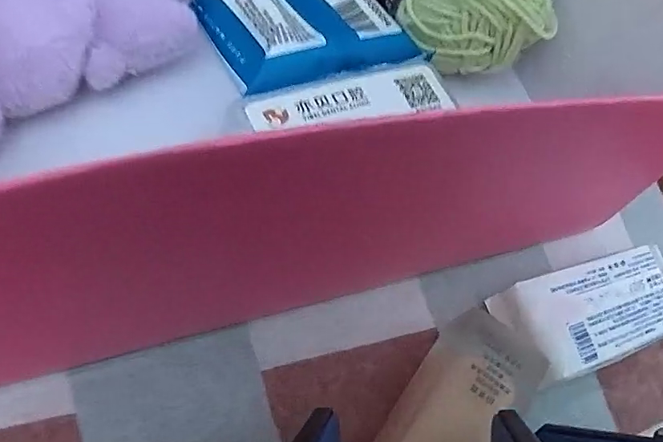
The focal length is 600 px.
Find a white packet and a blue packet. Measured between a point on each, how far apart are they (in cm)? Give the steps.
White packet: pixel (597, 319), depth ≈ 22.0 cm
Blue packet: pixel (283, 13), depth ≈ 20.9 cm
Gap in the image plane ≈ 16.7 cm
Depth gap = 22.0 − 20.9 = 1.1 cm
Straight-line distance = √(gap in the image plane² + depth gap²) = √(16.7² + 1.1²) = 16.7 cm
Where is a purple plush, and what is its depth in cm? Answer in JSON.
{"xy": [43, 45], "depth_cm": 16.4}
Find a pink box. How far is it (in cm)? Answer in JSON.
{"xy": [244, 222], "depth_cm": 12.6}
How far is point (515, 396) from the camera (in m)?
0.184
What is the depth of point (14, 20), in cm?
15.7
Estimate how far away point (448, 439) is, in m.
0.171
